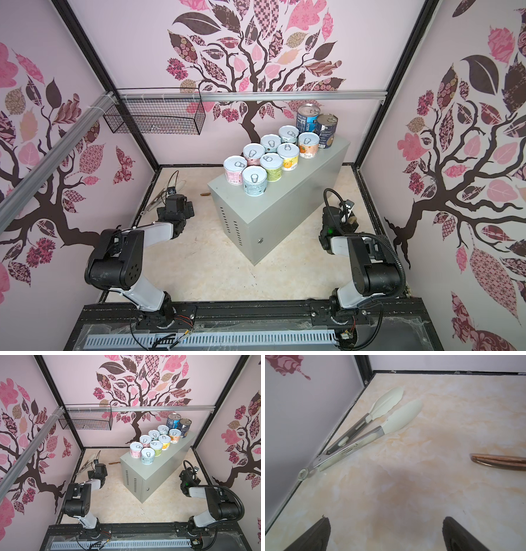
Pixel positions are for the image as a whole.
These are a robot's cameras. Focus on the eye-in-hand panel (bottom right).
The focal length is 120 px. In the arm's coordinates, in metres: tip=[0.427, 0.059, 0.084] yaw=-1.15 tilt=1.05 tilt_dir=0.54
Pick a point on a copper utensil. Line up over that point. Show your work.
Copper utensil: pixel (511, 462)
Spot straight below the gripper: (395, 531)
Offset right in the image ≈ 0.165 m
Offset up in the image ≈ 0.072 m
Image right, in the arm's axes = (cos(yaw), sin(yaw)) = (cos(-1.15), sin(-1.15)) = (0.408, -0.913)
Image up, in the arm's axes = (-sin(yaw), cos(yaw)) = (0.913, 0.408)
Move = offset right × image right + offset up × image up = 0.165 × (0.408, -0.913) + 0.072 × (0.913, 0.408) = (0.133, -0.121) m
New position = tip + move = (0.427, 0.059) + (0.133, -0.121) = (0.560, -0.062) m
Length of the move = √(0.133² + (-0.121)²) = 0.180 m
Lined up before moving (within 0.02 m)? 0.180 ≥ 0.02, so no
